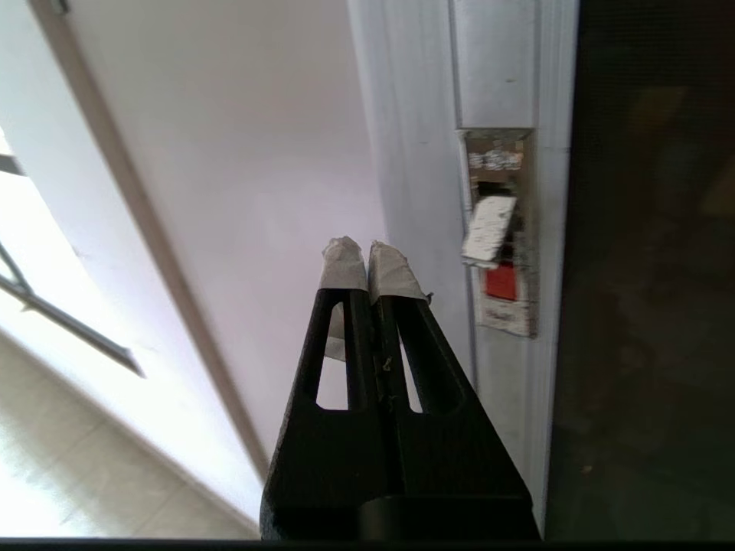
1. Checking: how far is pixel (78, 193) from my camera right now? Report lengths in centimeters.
88.3cm.
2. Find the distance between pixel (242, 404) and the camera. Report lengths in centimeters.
107.0cm.
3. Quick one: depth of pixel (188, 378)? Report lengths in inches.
42.8in.
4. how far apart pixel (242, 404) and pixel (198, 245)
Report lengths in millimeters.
440mm.
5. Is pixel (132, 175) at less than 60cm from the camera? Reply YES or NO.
NO.
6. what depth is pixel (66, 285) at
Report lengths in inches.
62.8in.
